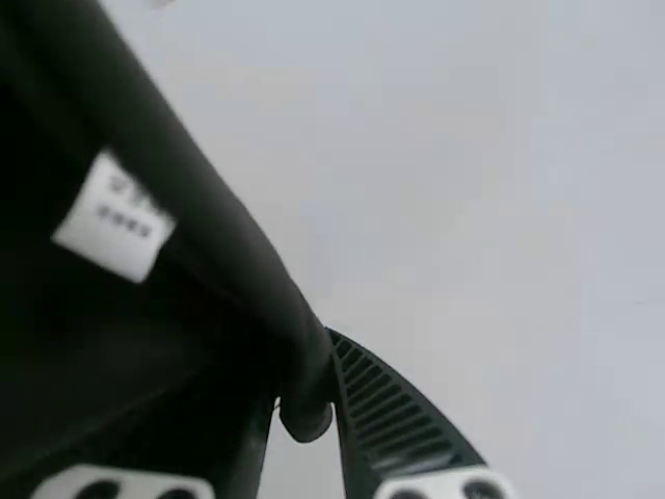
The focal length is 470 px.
How much distance separates the camera from the point at (644,159)? Answer: 44.9 cm.
How much distance separates the camera from the point at (298,141)? Answer: 48.4 cm.
How much distance separates the camera from the point at (530,370)? Answer: 46.0 cm.
How much distance separates the camera from the point at (647,109)? Answer: 44.7 cm.
How much distance separates the camera from the point at (304,209)? Answer: 48.3 cm.
How much distance separates the camera from the point at (610,315)? Answer: 46.1 cm.
